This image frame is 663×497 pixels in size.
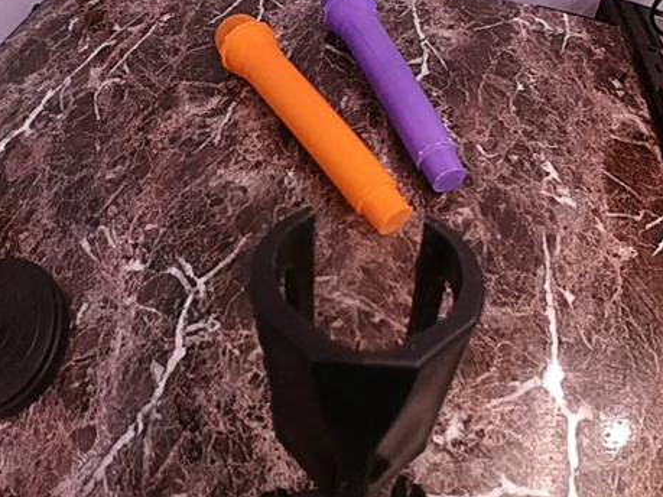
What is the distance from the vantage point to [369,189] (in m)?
0.301

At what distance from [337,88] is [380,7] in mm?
139

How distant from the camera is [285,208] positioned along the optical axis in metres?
0.325

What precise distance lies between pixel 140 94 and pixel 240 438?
0.301 m

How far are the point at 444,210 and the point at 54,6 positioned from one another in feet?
1.761

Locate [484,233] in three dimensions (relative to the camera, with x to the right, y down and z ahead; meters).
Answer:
(0.100, -0.010, 0.312)

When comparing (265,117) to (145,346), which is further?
(265,117)

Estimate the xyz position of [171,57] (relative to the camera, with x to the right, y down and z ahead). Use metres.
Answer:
(-0.149, -0.178, 0.422)

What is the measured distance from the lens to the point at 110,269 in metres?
0.303

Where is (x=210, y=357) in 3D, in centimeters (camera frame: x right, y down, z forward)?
(-6.9, 6.2, 27.1)

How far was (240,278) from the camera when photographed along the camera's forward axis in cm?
29.8

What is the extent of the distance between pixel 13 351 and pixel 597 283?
14.48 inches

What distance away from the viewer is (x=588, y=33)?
0.444 m

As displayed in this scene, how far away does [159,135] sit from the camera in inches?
14.41

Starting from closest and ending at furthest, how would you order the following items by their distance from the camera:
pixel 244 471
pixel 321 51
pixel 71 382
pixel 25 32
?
pixel 244 471 < pixel 71 382 < pixel 321 51 < pixel 25 32

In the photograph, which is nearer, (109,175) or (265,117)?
(109,175)

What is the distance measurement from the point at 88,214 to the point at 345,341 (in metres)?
0.205

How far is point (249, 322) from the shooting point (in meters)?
0.283

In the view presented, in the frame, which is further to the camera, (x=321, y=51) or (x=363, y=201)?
(x=321, y=51)

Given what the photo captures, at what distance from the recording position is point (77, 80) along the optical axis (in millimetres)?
414

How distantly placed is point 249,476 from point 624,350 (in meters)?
0.232

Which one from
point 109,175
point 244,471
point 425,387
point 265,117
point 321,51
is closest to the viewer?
point 425,387

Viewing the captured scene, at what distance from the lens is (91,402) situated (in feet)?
0.837
